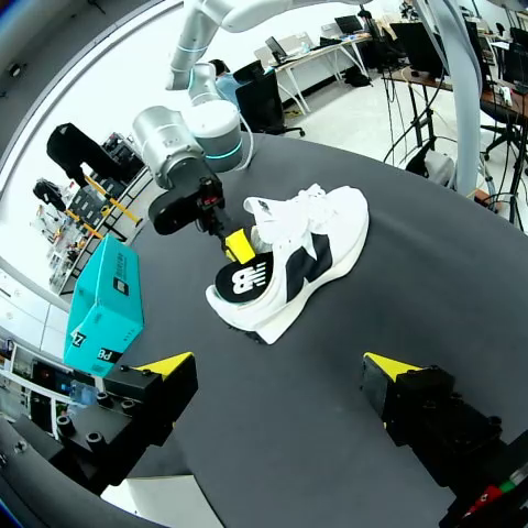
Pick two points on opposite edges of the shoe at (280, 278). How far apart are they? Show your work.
True size ≈ 23.9 cm
Opposite edges: (256, 334), (320, 188)
Size in pixels = sqrt((320 - 256)^2 + (334 - 188)^2) = 159 px
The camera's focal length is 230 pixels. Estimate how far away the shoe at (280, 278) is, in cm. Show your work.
Distance = focal length * true size / size in pixels = 230 * 23.9 / 159 = 34.6 cm
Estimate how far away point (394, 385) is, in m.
0.07
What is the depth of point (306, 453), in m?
0.23
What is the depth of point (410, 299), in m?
0.27
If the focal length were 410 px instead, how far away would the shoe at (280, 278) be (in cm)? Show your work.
Distance = focal length * true size / size in pixels = 410 * 23.9 / 159 = 61.6 cm
